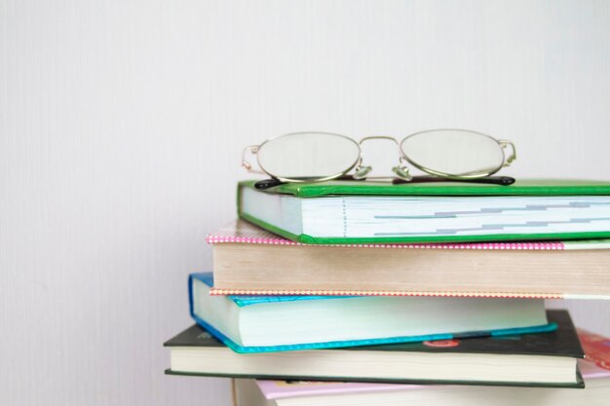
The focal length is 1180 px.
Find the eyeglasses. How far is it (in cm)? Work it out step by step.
Location: (411, 151)
Opposite edges: (242, 159), (514, 153)
Span in the image = √((514 - 242)² + (159 - 153)²) = 272 px
Physical span ≈ 13.9 cm
Depth = focal length · physical span / span in the image = 1180 · 13.9 / 272 = 60.3 cm
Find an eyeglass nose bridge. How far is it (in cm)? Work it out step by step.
Location: (395, 169)
Opposite edges: (359, 157), (405, 163)
Span in the image = √((405 - 359)² + (163 - 157)²) = 46 px
Physical span ≈ 2.4 cm
Depth = focal length · physical span / span in the image = 1180 · 2.4 / 46 = 61.6 cm
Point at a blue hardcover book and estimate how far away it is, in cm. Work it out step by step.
Location: (356, 319)
Opposite edges: (192, 313), (554, 325)
Span in the image = √((554 - 192)² + (325 - 313)²) = 362 px
Physical span ≈ 17.2 cm
Depth = focal length · physical span / span in the image = 1180 · 17.2 / 362 = 56.1 cm
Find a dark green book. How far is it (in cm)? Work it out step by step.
Location: (400, 360)
Opposite edges: (172, 360), (582, 354)
Span in the image = √((582 - 172)² + (360 - 354)²) = 410 px
Physical span ≈ 19.2 cm
Depth = focal length · physical span / span in the image = 1180 · 19.2 / 410 = 55.3 cm
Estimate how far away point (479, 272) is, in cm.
53.7
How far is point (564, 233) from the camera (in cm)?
53.8
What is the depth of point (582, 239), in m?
0.541
